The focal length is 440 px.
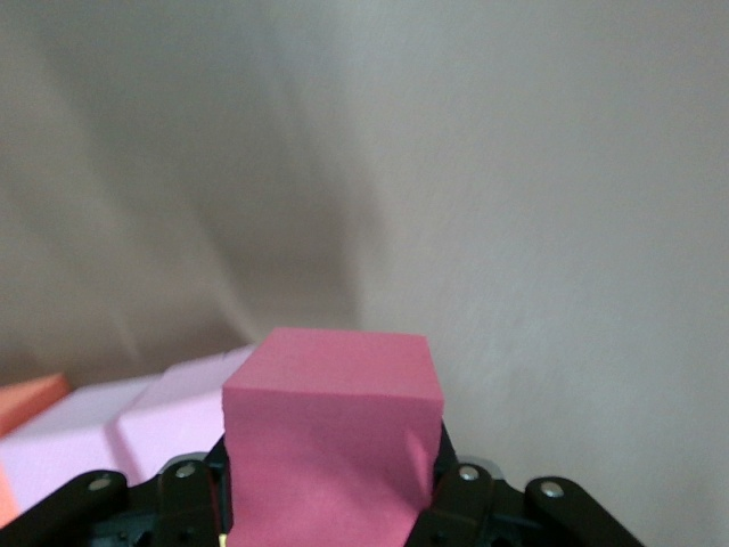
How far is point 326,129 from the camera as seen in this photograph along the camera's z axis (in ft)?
0.81

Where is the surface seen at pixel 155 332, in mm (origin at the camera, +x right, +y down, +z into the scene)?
(-133, 34, 275)

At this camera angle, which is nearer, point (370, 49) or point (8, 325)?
point (370, 49)

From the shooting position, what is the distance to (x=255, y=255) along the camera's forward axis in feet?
0.86

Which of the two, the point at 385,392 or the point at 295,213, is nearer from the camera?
the point at 385,392

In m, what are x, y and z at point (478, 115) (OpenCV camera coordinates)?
(0.061, -0.090, 0.243)

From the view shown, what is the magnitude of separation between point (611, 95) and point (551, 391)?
0.578 ft

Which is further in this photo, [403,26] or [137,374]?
[137,374]

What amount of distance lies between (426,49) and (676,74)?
0.443 feet

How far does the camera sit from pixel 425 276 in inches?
10.37

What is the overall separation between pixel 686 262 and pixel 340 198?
0.21 meters

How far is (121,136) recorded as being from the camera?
0.820ft

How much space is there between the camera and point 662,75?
0.774 ft

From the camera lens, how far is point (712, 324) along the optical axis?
26.5 cm

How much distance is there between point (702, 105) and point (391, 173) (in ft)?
0.57

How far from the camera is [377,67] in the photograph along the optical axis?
239 millimetres

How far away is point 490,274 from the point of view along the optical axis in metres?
0.26
